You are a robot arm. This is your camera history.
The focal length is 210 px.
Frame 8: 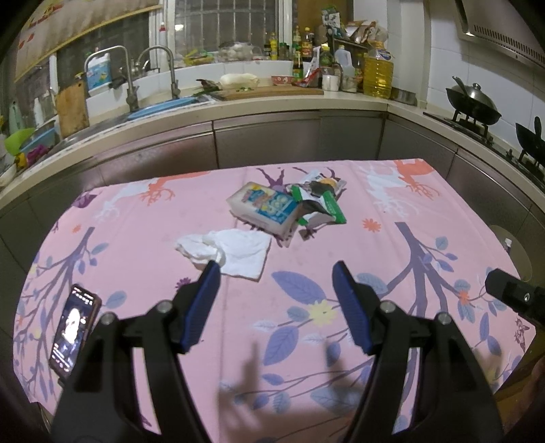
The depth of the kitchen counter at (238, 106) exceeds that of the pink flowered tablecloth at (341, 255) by 0.26m.
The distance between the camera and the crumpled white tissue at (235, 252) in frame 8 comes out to 0.28m.
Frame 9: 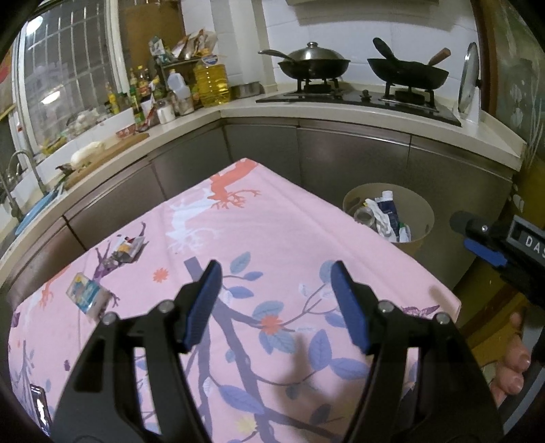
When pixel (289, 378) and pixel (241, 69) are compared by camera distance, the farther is pixel (241, 69).
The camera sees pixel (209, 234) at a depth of 0.37m.
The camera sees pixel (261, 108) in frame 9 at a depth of 0.70m.
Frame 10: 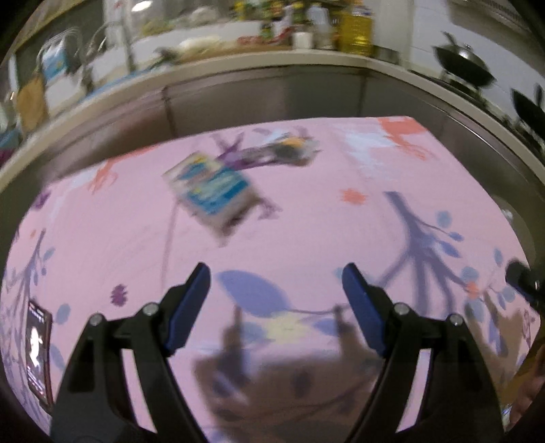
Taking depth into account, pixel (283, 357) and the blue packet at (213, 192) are 0.17m apart.
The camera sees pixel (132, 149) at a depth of 0.44m.
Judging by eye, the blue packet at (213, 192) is 0.21m from the camera.
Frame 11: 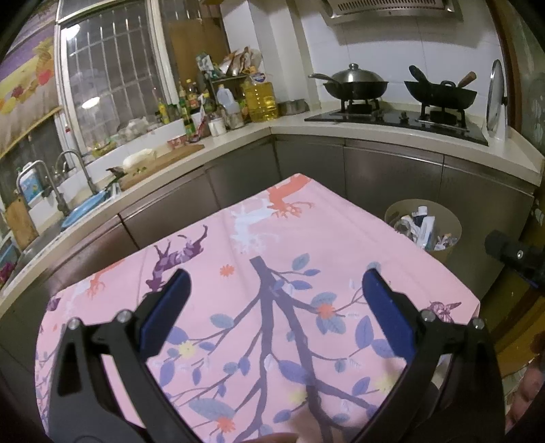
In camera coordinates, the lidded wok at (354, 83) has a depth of 0.68m.
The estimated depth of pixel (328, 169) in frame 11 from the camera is 0.84m.
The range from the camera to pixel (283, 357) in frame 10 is 0.14m.
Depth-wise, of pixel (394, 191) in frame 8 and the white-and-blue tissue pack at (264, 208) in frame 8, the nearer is the white-and-blue tissue pack at (264, 208) in frame 8.
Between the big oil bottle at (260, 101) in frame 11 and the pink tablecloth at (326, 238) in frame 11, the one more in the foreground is the pink tablecloth.
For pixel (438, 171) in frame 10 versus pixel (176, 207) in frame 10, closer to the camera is pixel (176, 207) in frame 10.
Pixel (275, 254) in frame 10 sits 0.20m from the camera.
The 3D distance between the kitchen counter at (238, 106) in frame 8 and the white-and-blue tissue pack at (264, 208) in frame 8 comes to 0.40m.
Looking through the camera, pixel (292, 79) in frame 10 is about 0.57m away.
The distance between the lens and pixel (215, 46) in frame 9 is 0.89m.
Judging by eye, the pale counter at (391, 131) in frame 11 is 0.56m from the camera.
